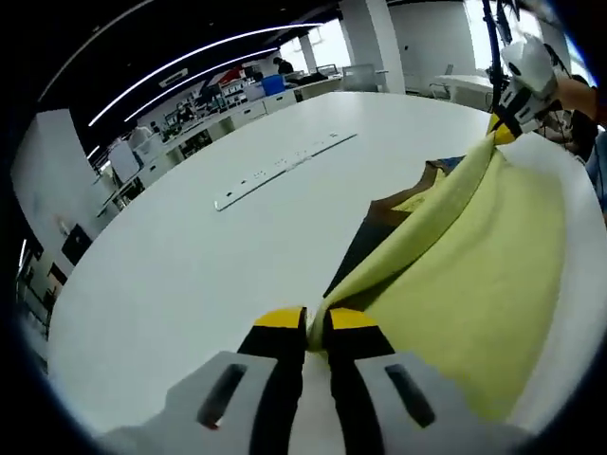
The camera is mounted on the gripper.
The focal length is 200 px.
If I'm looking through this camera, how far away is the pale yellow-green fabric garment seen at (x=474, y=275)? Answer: roughly 0.105 m
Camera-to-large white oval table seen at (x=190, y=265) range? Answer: roughly 0.208 m
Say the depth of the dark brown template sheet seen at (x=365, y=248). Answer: roughly 0.160 m
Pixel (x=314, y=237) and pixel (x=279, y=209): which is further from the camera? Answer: pixel (x=279, y=209)
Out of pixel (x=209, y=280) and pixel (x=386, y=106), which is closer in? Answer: pixel (x=209, y=280)
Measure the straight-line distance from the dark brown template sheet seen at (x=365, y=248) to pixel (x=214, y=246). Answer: roughly 0.173 m
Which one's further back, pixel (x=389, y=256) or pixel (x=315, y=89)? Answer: pixel (x=315, y=89)
